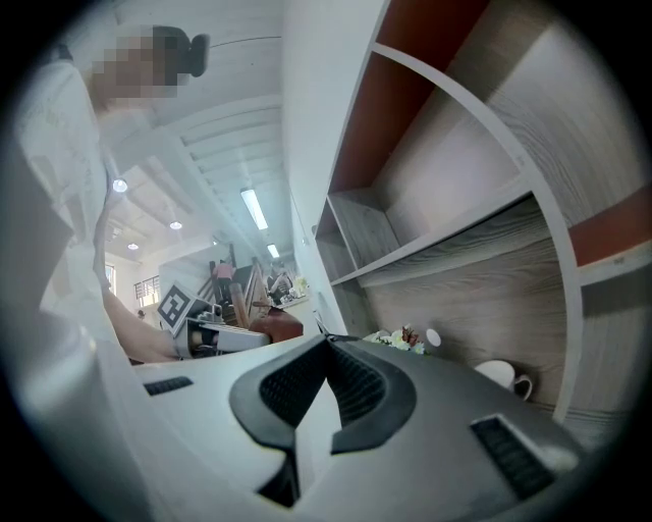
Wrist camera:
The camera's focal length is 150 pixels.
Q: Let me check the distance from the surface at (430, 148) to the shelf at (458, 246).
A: 7.0 inches.
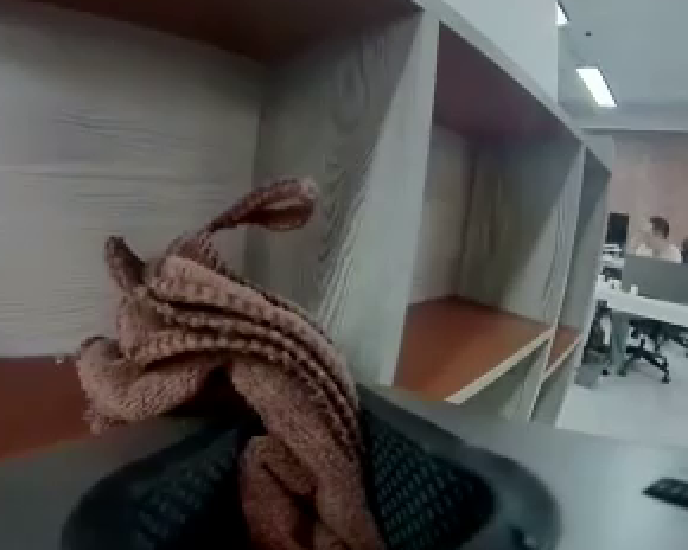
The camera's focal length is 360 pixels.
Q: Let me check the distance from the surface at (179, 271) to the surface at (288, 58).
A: 7.1 inches.
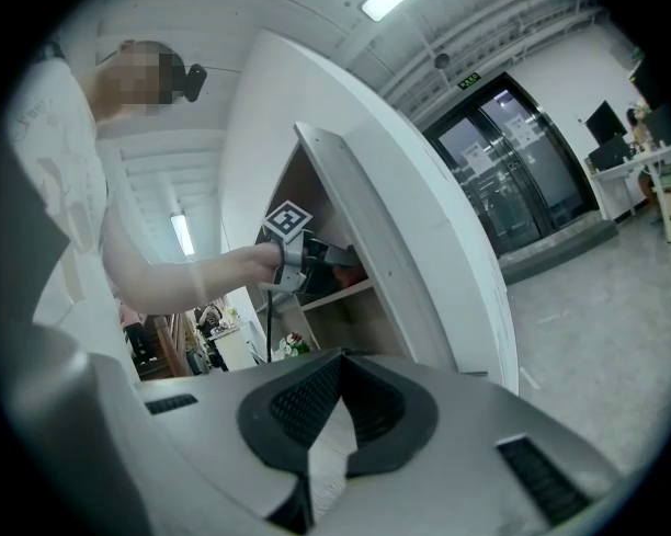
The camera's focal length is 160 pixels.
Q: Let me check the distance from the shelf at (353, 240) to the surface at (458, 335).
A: 10.8 inches.
